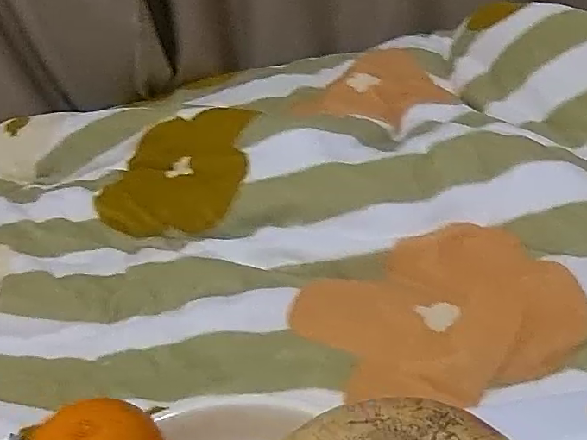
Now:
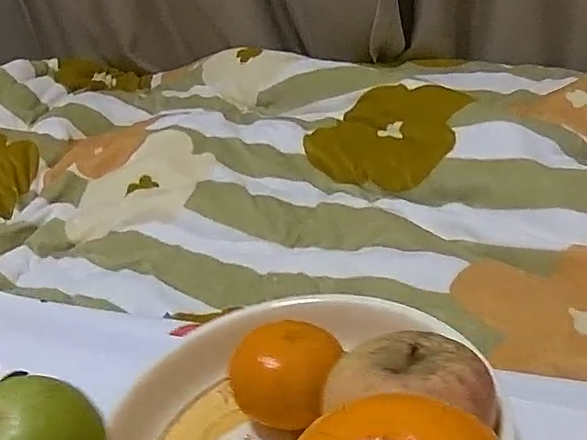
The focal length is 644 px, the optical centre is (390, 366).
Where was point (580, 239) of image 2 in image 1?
[405, 231]
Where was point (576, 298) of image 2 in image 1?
[419, 295]
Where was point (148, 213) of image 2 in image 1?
out of view
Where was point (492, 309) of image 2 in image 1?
[338, 332]
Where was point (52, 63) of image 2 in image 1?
out of view
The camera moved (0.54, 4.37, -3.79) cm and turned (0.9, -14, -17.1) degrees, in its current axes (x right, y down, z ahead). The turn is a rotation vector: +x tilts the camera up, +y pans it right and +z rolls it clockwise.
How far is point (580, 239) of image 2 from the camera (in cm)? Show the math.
In image 1: (405, 231)
Lens distortion: too large to triangulate
Depth ≈ 70.0 cm
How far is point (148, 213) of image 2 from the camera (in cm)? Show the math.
In image 1: out of view, so can't triangulate
Depth ≈ 87.8 cm
